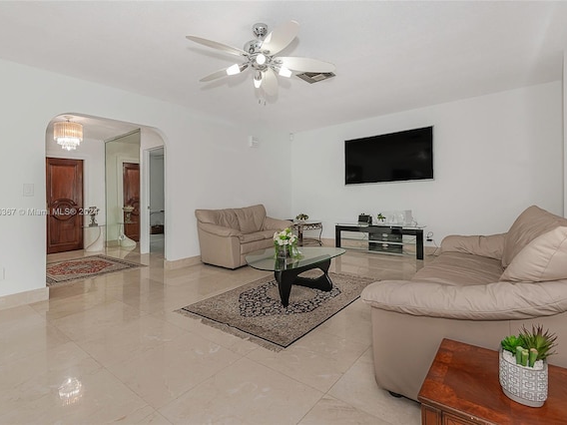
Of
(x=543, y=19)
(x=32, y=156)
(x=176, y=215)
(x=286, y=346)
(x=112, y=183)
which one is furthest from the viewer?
(x=112, y=183)

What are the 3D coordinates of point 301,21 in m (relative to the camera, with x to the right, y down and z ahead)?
(0.16, -1.62, 2.37)

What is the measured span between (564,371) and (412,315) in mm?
551

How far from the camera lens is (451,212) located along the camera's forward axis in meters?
4.79

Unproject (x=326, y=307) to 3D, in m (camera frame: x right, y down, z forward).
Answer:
(0.43, 0.93, 2.72)

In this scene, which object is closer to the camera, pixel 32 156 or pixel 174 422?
pixel 174 422

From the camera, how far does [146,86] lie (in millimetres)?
3753

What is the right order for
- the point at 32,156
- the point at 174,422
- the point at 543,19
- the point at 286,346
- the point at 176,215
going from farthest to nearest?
the point at 176,215
the point at 32,156
the point at 543,19
the point at 286,346
the point at 174,422

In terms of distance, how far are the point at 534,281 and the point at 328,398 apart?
1.15 m

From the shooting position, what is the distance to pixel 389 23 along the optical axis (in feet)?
7.94

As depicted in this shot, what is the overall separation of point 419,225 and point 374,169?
1.36 meters

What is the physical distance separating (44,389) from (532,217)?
3605mm

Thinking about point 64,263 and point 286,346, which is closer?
point 286,346

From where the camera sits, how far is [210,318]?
99.3 inches

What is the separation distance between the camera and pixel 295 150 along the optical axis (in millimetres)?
6788

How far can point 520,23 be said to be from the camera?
247 cm

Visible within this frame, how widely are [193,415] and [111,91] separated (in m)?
3.96

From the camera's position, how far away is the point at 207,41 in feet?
6.88

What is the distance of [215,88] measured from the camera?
385 cm

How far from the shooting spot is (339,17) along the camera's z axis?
7.63ft

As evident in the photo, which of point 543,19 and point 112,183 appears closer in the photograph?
point 543,19

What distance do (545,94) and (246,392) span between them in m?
5.39

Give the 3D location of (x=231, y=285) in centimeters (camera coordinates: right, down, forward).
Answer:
(-65, 91, 350)
